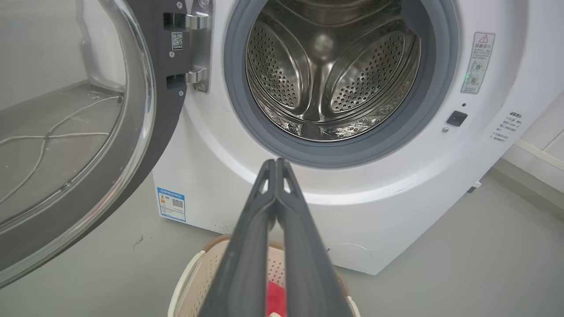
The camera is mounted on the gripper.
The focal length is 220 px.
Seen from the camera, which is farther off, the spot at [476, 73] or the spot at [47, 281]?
The spot at [47, 281]

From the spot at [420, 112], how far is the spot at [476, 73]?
Approx. 0.085 m

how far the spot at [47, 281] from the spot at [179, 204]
Approx. 0.311 m

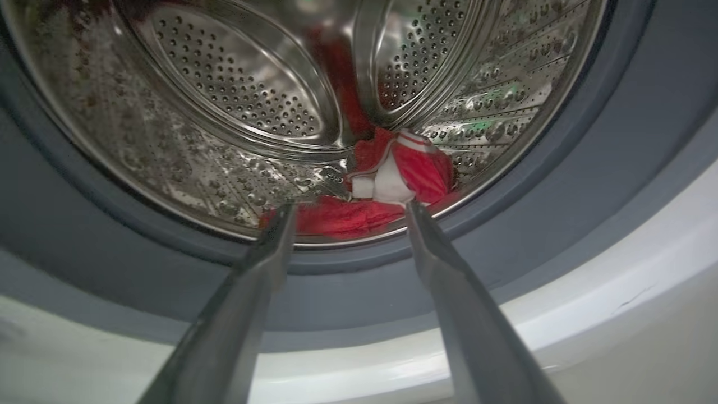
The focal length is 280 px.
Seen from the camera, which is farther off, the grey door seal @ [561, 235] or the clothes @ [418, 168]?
The clothes

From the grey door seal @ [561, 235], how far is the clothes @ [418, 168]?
Approx. 0.168 m

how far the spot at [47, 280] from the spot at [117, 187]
Approx. 0.074 m

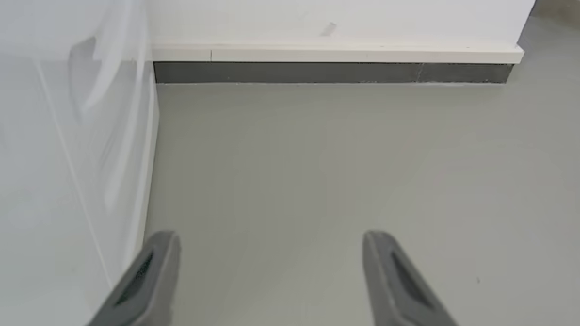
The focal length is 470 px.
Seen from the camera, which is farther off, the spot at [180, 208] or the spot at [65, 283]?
The spot at [180, 208]

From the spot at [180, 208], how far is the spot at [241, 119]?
Approx. 0.222 m

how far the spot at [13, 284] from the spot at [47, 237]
Approx. 0.062 m

